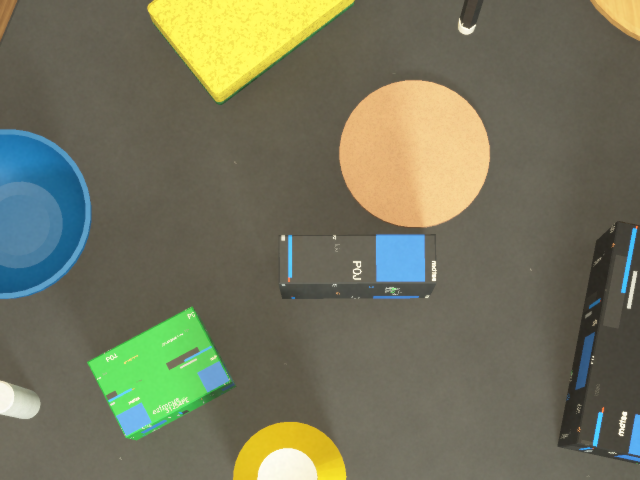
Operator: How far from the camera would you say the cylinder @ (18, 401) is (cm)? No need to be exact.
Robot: 85 cm
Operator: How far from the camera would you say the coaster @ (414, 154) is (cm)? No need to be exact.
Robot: 93 cm
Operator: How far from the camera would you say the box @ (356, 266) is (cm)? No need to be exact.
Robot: 85 cm
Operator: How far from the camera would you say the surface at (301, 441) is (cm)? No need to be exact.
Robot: 79 cm
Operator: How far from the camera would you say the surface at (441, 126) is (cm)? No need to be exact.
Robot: 93 cm
